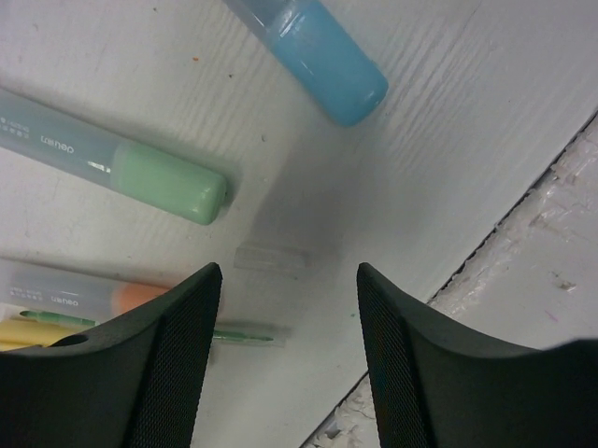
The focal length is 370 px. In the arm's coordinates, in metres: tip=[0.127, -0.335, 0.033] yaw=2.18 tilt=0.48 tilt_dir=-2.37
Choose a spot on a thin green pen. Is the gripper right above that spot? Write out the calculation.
Thin green pen: at (234, 332)
Spot straight below the gripper: (292, 255)
Offset right in the picture ≈ -0.032 m
Offset up in the picture ≈ -0.049 m
Picture right, in the arm's axes = (cos(yaw), sin(yaw)) = (cos(2.18), sin(2.18)) = (-0.572, 0.820)
Picture up, in the arm's axes = (-sin(yaw), cos(yaw)) = (-0.820, -0.572)
Move = offset right × picture right + offset up × picture up = -0.032 × (-0.572, 0.820) + (-0.049) × (-0.820, -0.572) = (0.058, 0.002) m
New position = tip + move = (0.127, -0.335) + (0.058, 0.002) = (0.185, -0.333) m
Length of the move = √(0.058² + 0.002²) = 0.058 m
Lined up (within 0.02 m)? 0.058 ≥ 0.02, so no
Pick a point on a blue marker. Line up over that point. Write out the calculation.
Blue marker: at (318, 51)
Spot straight below the gripper: (292, 255)
Offset right in the picture ≈ 0.011 m
Offset up in the picture ≈ 0.087 m
Picture right, in the arm's axes = (cos(yaw), sin(yaw)) = (cos(2.18), sin(2.18)) = (-0.572, 0.820)
Picture up, in the arm's axes = (-sin(yaw), cos(yaw)) = (-0.820, -0.572)
Move = offset right × picture right + offset up × picture up = 0.011 × (-0.572, 0.820) + 0.087 × (-0.820, -0.572) = (-0.078, -0.041) m
New position = tip + move = (0.127, -0.335) + (-0.078, -0.041) = (0.049, -0.376) m
Length of the move = √((-0.078)² + (-0.041)²) = 0.088 m
Lined up before moving (within 0.02 m)? 0.088 ≥ 0.02, so no
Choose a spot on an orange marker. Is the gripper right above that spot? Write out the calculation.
Orange marker: at (94, 294)
Spot straight below the gripper: (292, 255)
Offset right in the picture ≈ -0.094 m
Offset up in the picture ≈ -0.018 m
Picture right, in the arm's axes = (cos(yaw), sin(yaw)) = (cos(2.18), sin(2.18)) = (-0.572, 0.820)
Picture up, in the arm's axes = (-sin(yaw), cos(yaw)) = (-0.820, -0.572)
Move = offset right × picture right + offset up × picture up = -0.094 × (-0.572, 0.820) + (-0.018) × (-0.820, -0.572) = (0.069, -0.067) m
New position = tip + move = (0.127, -0.335) + (0.069, -0.067) = (0.196, -0.402) m
Length of the move = √(0.069² + (-0.067)²) = 0.096 m
Lined up (within 0.02 m)? 0.096 ≥ 0.02, so no
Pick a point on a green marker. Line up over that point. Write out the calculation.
Green marker: at (141, 172)
Spot straight below the gripper: (292, 255)
Offset right in the picture ≈ -0.060 m
Offset up in the picture ≈ 0.044 m
Picture right, in the arm's axes = (cos(yaw), sin(yaw)) = (cos(2.18), sin(2.18)) = (-0.572, 0.820)
Picture up, in the arm's axes = (-sin(yaw), cos(yaw)) = (-0.820, -0.572)
Move = offset right × picture right + offset up × picture up = -0.060 × (-0.572, 0.820) + 0.044 × (-0.820, -0.572) = (-0.002, -0.074) m
New position = tip + move = (0.127, -0.335) + (-0.002, -0.074) = (0.125, -0.409) m
Length of the move = √((-0.002)² + (-0.074)²) = 0.074 m
Lined up before moving (within 0.02 m)? 0.074 ≥ 0.02, so no
